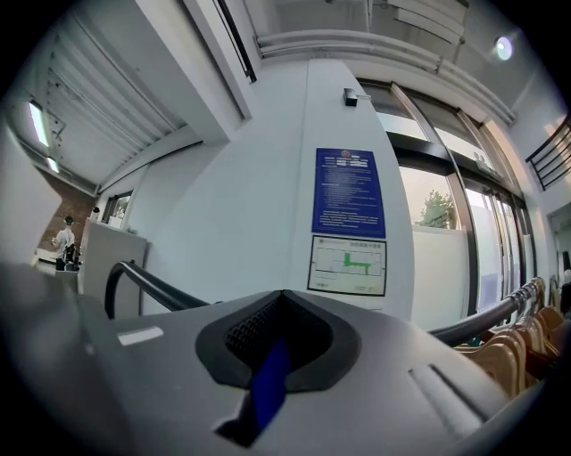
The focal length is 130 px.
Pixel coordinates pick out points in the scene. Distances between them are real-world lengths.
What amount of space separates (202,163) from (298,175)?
2.363ft

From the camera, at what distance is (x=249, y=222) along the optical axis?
2.017 feet

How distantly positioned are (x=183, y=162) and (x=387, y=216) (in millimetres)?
1441

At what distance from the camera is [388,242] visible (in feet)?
1.49

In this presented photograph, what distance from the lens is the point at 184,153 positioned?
3.132 feet

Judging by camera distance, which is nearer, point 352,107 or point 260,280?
point 260,280

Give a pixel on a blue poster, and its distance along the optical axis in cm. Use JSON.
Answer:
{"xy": [349, 192], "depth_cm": 53.7}

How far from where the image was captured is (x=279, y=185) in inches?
25.03

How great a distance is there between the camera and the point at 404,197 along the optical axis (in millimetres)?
488

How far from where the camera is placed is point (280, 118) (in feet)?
2.63

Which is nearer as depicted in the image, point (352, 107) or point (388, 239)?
point (388, 239)

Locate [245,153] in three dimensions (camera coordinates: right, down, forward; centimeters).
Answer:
(-24.7, -45.0, 75.8)

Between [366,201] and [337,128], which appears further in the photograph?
[337,128]

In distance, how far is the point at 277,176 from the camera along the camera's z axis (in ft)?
2.15

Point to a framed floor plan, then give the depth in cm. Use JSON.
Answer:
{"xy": [347, 263], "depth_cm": 46.4}

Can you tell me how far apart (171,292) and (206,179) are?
2.792 feet

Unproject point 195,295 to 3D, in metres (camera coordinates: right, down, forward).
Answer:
(-0.454, 0.351, 0.564)

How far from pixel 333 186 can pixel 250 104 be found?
3.055 ft

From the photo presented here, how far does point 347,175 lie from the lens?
562 mm
